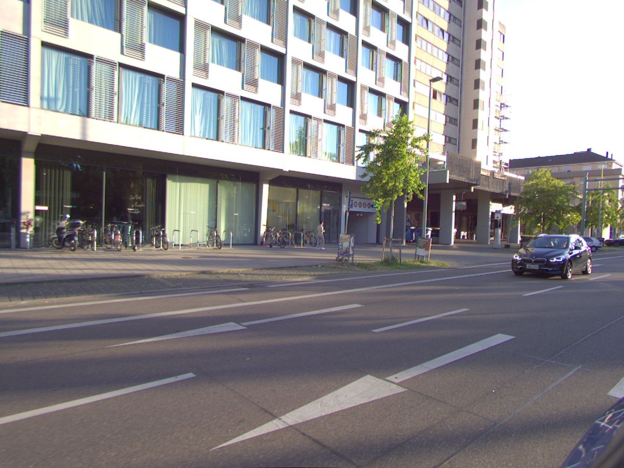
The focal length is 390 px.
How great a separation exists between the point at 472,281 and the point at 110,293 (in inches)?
406

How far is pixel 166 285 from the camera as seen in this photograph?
32.6ft

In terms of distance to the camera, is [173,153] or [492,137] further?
[492,137]

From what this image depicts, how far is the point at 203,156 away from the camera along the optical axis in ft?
58.7

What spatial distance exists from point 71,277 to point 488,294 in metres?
10.6

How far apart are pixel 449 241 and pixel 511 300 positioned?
2672 cm

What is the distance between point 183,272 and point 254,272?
2252 millimetres

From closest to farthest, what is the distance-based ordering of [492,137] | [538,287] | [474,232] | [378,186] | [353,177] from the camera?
[538,287], [378,186], [353,177], [474,232], [492,137]

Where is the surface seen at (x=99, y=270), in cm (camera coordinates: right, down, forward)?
(-610, 101, 1088)

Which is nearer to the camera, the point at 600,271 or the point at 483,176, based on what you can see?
the point at 600,271

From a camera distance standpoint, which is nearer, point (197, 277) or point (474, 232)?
point (197, 277)

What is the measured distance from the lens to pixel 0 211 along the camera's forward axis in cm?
1468

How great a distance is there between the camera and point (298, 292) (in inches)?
376

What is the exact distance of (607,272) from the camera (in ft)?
52.5

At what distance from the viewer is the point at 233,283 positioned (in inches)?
422

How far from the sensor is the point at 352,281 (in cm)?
1192

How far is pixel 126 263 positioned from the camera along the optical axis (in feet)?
40.8

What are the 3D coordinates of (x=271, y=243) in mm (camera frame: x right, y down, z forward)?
(-2258, 497, 21363)

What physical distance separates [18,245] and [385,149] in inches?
613

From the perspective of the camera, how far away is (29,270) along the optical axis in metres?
10.4

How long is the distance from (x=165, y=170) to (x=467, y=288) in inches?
586

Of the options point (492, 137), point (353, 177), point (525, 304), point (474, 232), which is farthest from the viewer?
point (492, 137)

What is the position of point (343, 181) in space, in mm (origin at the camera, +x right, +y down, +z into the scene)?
(2163, -3563, 27111)
